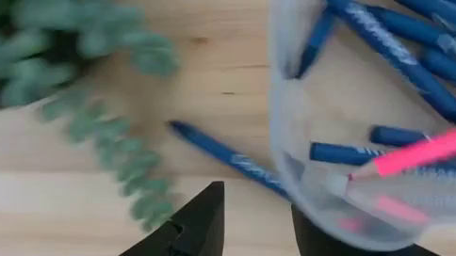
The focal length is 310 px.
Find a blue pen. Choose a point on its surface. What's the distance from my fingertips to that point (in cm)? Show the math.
Where the fingertips would meet: pixel (262, 192), depth ≈ 10.9 cm
Blue pen: pixel (220, 156), depth ≈ 14.8 cm
Ahead = object depth − fingertip depth = 14.8 − 10.9 = 3.9 cm
Right of the fingertips ≈ -1.6 cm
Down from the fingertips ≈ -1.1 cm
Total distance = √(ahead² + right² + down²) = √(3.9² + (-1.6)² + (-1.1)²) = 4.4 cm
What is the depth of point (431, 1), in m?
0.128
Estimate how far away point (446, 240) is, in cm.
13.6
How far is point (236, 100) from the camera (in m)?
0.150
